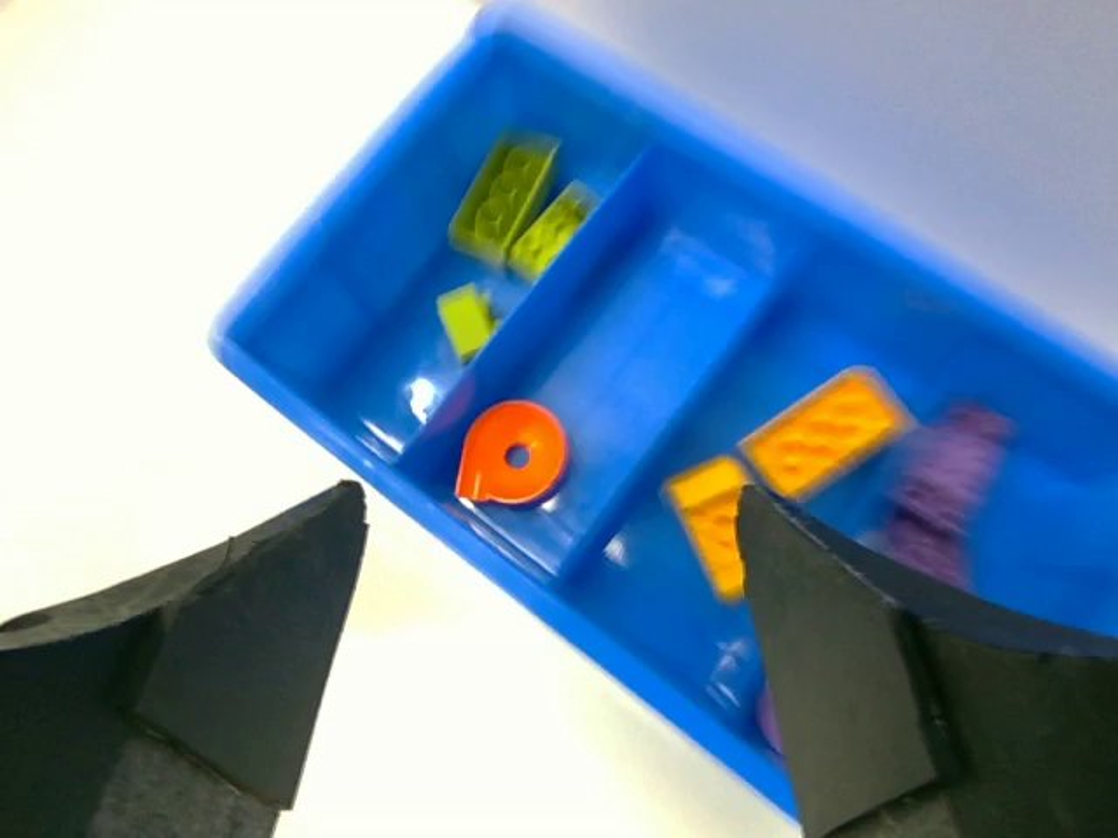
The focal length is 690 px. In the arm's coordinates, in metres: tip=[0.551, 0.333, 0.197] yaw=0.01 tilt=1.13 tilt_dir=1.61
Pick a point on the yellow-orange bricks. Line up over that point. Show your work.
Yellow-orange bricks: at (820, 433)
Going straight down, the gripper lands at: (590, 546)
Offset right in the picture ~ 0.098 m
Offset up in the picture ~ 0.045 m
Picture right, in the arm's axes = (cos(yaw), sin(yaw)) = (cos(0.01), sin(0.01)) = (1.000, 0.010)
Picture up, in the arm's axes = (-sin(yaw), cos(yaw)) = (-0.010, 1.000)
Move = offset right * picture right + offset up * picture up = 0.098 * (1.000, 0.010) + 0.045 * (-0.010, 1.000) = (0.098, 0.046) m
Goal = tip + move = (0.551, 0.333) + (0.098, 0.046) = (0.649, 0.379) m
Length of the move = sqrt(0.098**2 + 0.046**2) = 0.108 m
Lined up before the move (within 0.02 m)? 0.108 >= 0.02, so no
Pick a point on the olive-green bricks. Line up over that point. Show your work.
Olive-green bricks: at (507, 194)
Going straight down, the gripper lands at: (590, 546)
Offset right in the picture ~ -0.039 m
Offset up in the picture ~ 0.168 m
Picture right, in the arm's axes = (cos(yaw), sin(yaw)) = (cos(0.01), sin(0.01)) = (1.000, 0.010)
Picture up, in the arm's axes = (-sin(yaw), cos(yaw)) = (-0.010, 1.000)
Move = offset right * picture right + offset up * picture up = -0.039 * (1.000, 0.010) + 0.168 * (-0.010, 1.000) = (-0.041, 0.168) m
Goal = tip + move = (0.551, 0.333) + (-0.041, 0.168) = (0.510, 0.501) m
Length of the move = sqrt((-0.041)**2 + 0.168**2) = 0.173 m
Lined up before the move (within 0.02 m)? 0.173 >= 0.02, so no
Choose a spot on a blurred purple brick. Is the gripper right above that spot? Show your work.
Blurred purple brick: at (945, 463)
Going straight down, the gripper lands at: (590, 546)
Offset right in the picture ~ 0.151 m
Offset up in the picture ~ 0.032 m
Picture right, in the arm's axes = (cos(yaw), sin(yaw)) = (cos(0.01), sin(0.01)) = (1.000, 0.010)
Picture up, in the arm's axes = (-sin(yaw), cos(yaw)) = (-0.010, 1.000)
Move = offset right * picture right + offset up * picture up = 0.151 * (1.000, 0.010) + 0.032 * (-0.010, 1.000) = (0.151, 0.034) m
Goal = tip + move = (0.551, 0.333) + (0.151, 0.034) = (0.702, 0.367) m
Length of the move = sqrt(0.151**2 + 0.034**2) = 0.155 m
Lined up (within 0.02 m)? 0.155 >= 0.02, so no
